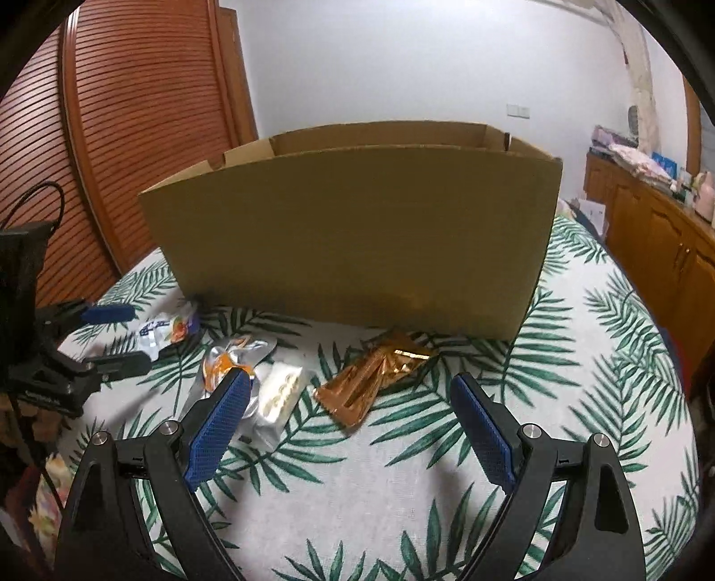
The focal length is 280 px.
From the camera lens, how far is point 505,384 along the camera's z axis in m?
0.142

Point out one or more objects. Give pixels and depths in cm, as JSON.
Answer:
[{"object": "cardboard box", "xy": [353, 237], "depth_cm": 14.8}, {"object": "gold wrapper", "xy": [375, 380], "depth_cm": 14.1}]

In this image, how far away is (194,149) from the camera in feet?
2.638

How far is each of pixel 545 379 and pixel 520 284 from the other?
0.066m

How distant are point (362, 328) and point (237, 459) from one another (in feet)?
0.400

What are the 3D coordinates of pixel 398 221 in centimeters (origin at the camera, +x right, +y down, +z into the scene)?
(2.4, -3.8, 13.3)

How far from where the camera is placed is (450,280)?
0.486 ft

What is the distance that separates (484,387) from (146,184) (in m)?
0.971

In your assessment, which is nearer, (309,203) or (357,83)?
(309,203)

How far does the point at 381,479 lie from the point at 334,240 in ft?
0.426

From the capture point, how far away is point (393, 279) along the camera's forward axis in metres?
0.160

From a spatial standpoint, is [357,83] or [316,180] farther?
[357,83]

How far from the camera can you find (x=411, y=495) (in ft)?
0.340

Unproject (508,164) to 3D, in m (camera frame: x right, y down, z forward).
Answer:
(0.070, -0.058, 0.097)

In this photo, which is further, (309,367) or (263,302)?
(263,302)

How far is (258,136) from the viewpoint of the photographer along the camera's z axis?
1.915 meters

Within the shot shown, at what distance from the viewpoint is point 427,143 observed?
293mm

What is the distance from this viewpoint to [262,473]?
11.9 centimetres
